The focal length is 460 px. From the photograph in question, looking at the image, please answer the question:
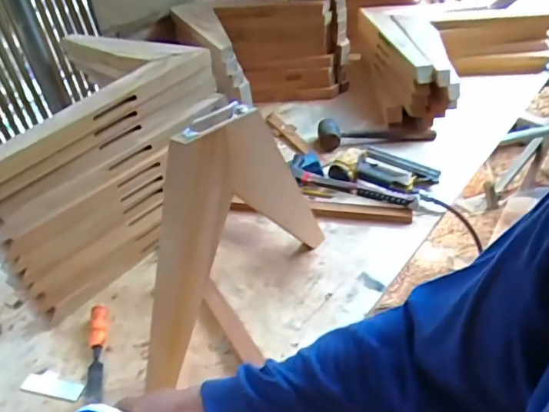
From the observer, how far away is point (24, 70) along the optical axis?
110.5 cm

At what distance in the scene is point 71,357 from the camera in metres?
0.795

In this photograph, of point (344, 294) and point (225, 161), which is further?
point (344, 294)

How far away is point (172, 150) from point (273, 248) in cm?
43.4

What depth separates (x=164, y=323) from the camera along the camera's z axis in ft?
2.377

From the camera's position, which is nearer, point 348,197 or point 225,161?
point 225,161

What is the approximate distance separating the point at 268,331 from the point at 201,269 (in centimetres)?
17.1

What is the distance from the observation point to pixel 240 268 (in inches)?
36.50

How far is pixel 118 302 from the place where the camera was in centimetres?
88.0

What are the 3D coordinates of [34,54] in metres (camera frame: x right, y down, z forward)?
(-0.565, -0.355, 1.077)

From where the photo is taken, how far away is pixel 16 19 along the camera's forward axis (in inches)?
40.31

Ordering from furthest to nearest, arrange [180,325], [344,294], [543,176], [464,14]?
1. [543,176]
2. [464,14]
3. [344,294]
4. [180,325]

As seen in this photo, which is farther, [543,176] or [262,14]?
[543,176]

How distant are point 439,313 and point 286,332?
1.493 ft

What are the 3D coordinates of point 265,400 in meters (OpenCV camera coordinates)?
(-0.009, 0.190, 0.449)

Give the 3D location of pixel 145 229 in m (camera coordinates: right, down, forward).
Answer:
(-0.266, 0.048, 0.945)

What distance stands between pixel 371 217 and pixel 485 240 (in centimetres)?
143.4

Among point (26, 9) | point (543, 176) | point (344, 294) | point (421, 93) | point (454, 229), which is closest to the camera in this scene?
point (344, 294)

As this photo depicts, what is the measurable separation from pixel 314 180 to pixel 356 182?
0.316 feet

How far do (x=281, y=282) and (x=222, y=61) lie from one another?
523 mm

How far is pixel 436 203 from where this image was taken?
1035 mm

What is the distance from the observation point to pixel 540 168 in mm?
2550

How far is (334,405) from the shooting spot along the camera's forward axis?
43.9 centimetres
